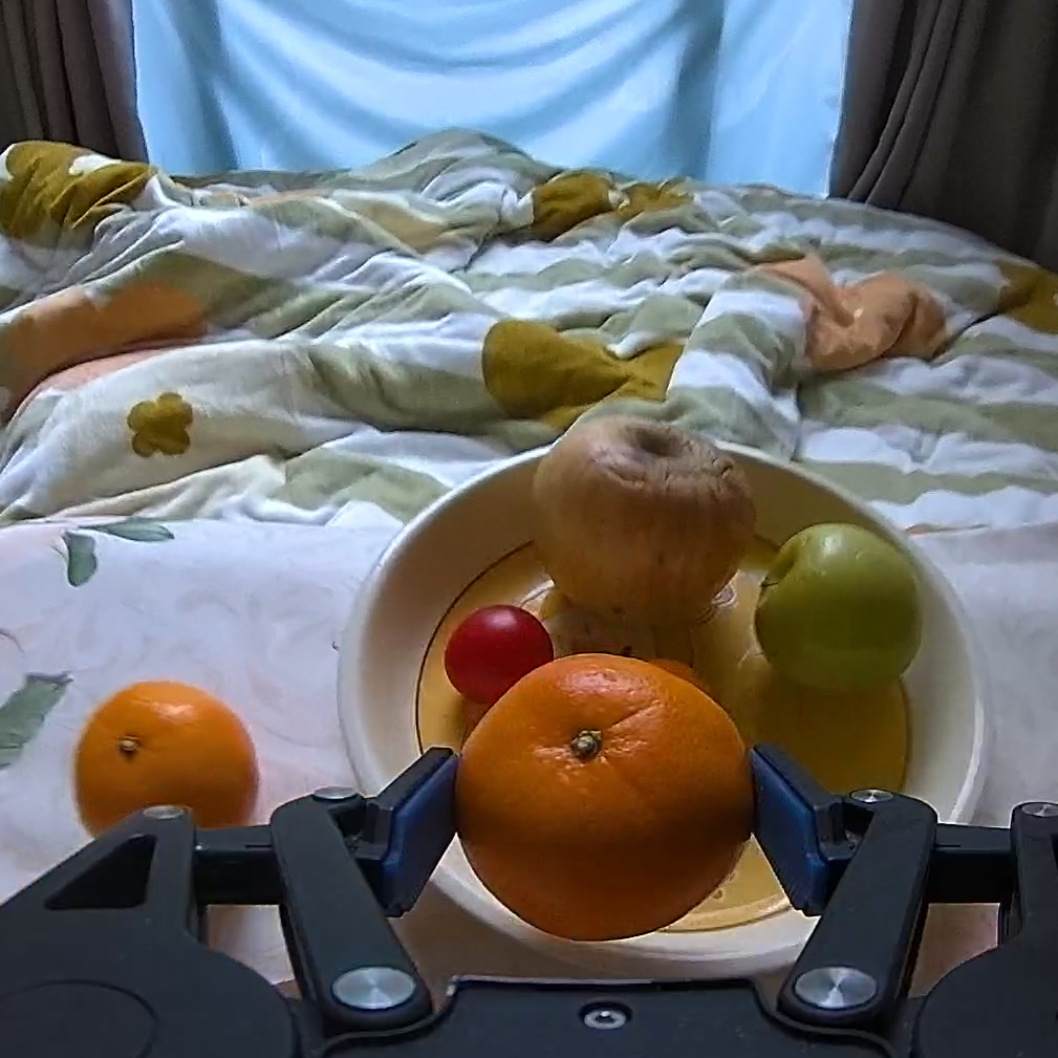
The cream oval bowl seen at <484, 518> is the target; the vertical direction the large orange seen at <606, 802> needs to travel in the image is up.
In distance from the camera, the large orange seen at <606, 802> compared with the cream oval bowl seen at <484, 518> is closer.
